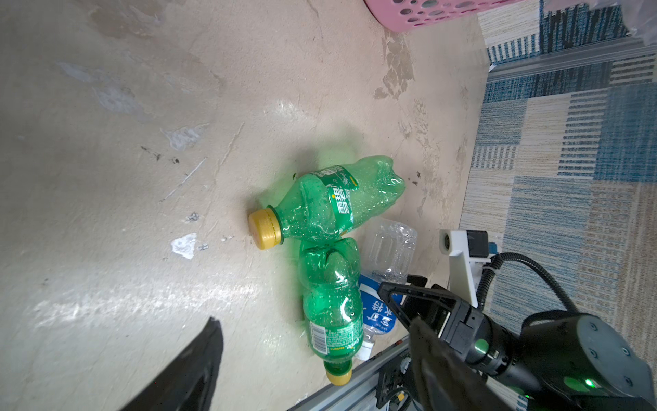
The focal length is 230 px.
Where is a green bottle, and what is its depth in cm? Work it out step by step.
Pixel: (338, 196)
Edges: (308, 173), (342, 234)
Span in the image = √((342 − 308)² + (234 − 173)²) = 70 px
Physical span ≈ 5.8 cm
Depth = focal length × physical span ÷ span in the image = 230 × 5.8 ÷ 70 = 19.1 cm
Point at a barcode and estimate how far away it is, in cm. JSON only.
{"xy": [318, 331], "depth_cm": 21.9}
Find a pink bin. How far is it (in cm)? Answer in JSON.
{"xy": [400, 14], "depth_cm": 25.5}
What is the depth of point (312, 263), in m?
0.206
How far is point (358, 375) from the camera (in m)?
0.366
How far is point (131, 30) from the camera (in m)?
0.129
